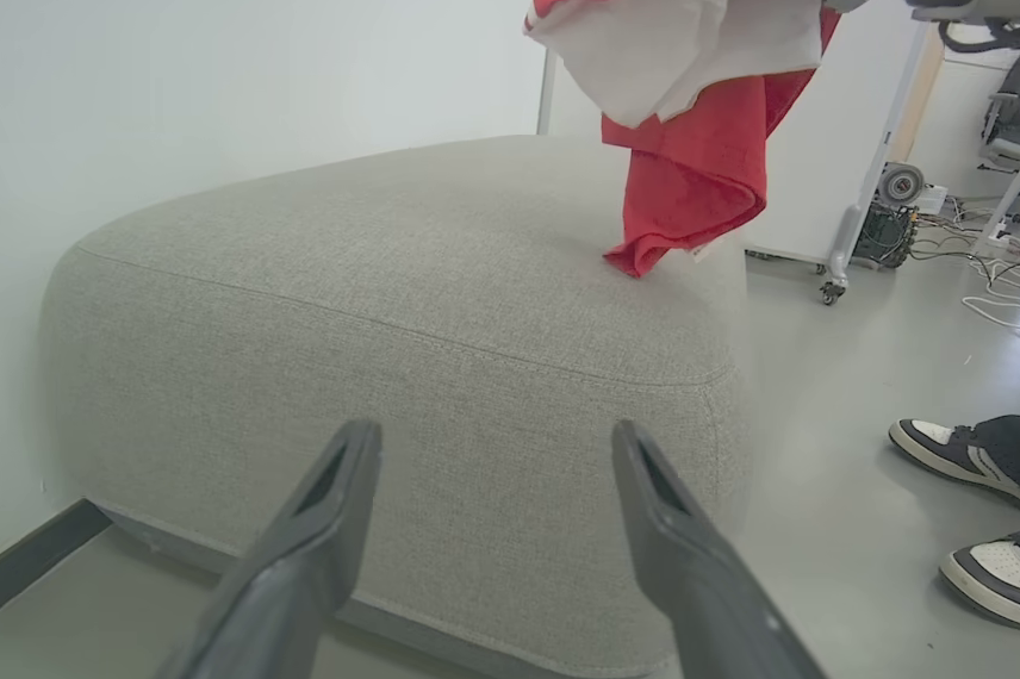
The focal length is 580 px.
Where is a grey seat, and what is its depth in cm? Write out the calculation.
Position in the image: (391, 273)
Edge pixels: (83, 239), (748, 486)
Span in the image = sqrt((748 - 83)^2 + (486 - 239)^2) = 709 px
Actual span ≈ 50.5 cm
Depth = focal length * actual span / span in the image = 580 * 50.5 / 709 = 41.3 cm
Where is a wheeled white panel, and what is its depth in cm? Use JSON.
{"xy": [858, 201], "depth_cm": 149.8}
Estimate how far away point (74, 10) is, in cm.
43.1
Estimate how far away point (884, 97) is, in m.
1.389
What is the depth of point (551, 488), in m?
0.339
